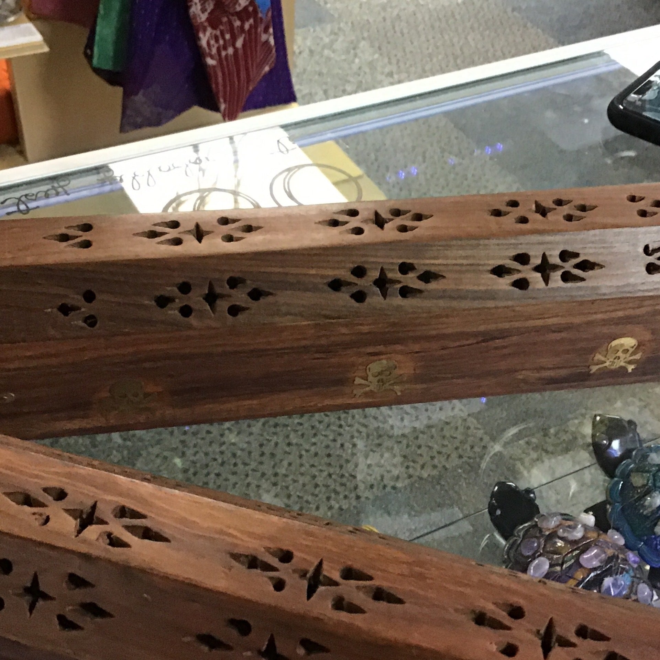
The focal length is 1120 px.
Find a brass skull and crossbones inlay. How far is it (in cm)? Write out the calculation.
Pixel: (128, 397)
Opposite edges: (101, 402), (155, 394)
Size in pixels = sqrt((155 - 101)**2 + (402 - 394)**2) = 55 px
Actual size ~ 1.8 cm
Depth = focal length * actual size / size in pixels = 1120 * 1.8 / 55 = 36.7 cm
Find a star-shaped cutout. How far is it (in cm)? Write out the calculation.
Pixel: (85, 517)
Opposite edges: (64, 511), (107, 521)
Size in pixels = sqrt((107 - 64)**2 + (521 - 511)**2) = 44 px
Actual size ~ 1.1 cm
Depth = focal length * actual size / size in pixels = 1120 * 1.1 / 44 = 28.0 cm
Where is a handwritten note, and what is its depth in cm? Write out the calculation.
Pixel: (226, 175)
Opposite edges: (115, 179), (322, 173)
Size in pixels = sqrt((322 - 115)**2 + (179 - 173)**2) = 207 px
Actual size ~ 9.2 cm
Depth = focal length * actual size / size in pixels = 1120 * 9.2 / 207 = 49.8 cm
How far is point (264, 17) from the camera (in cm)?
55.3
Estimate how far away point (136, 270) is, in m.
0.340
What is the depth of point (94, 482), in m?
0.295
